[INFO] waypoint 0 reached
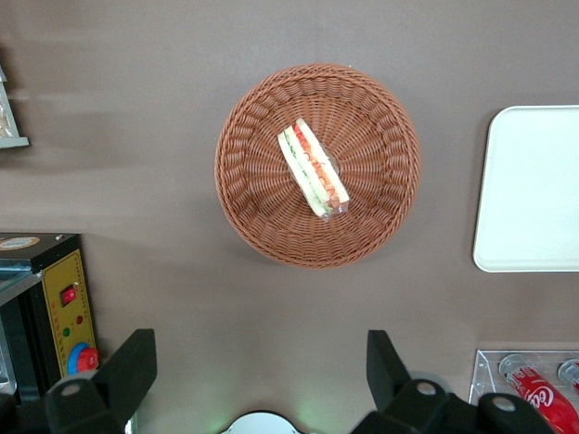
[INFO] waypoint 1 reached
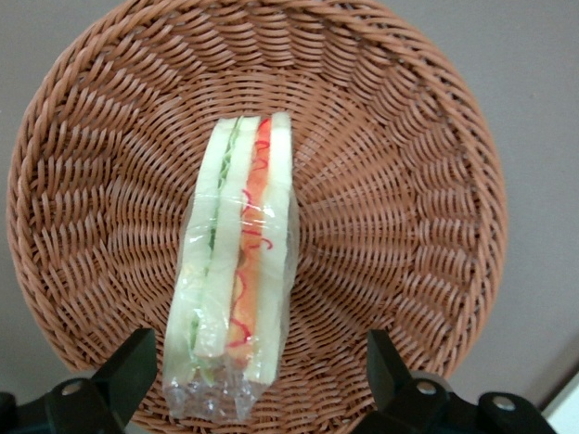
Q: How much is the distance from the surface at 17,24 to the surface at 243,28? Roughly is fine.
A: 165 mm
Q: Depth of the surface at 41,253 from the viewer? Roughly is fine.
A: 226 mm
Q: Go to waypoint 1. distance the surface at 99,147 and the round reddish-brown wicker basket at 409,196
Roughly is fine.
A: 209 mm
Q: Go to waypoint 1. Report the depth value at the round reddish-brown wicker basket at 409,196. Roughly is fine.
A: 245 mm
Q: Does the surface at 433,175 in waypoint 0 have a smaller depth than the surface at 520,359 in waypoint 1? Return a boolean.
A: false
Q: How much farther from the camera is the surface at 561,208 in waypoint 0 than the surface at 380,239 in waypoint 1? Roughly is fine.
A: 321 mm
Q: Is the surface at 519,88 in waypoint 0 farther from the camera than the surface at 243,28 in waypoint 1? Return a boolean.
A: true
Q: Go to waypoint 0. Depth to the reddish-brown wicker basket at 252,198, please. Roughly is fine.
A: 572 mm
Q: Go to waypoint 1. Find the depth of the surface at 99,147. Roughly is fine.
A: 235 mm
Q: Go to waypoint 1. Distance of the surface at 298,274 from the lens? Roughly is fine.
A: 260 mm
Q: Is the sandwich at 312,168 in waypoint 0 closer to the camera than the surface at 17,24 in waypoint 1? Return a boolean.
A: false
